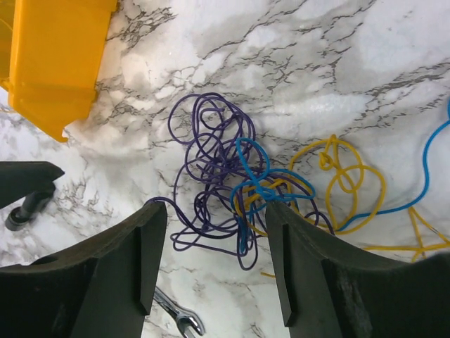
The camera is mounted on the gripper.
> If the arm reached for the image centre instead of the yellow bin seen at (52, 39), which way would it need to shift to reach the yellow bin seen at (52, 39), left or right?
Left
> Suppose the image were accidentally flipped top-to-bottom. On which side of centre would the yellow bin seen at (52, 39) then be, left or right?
Left
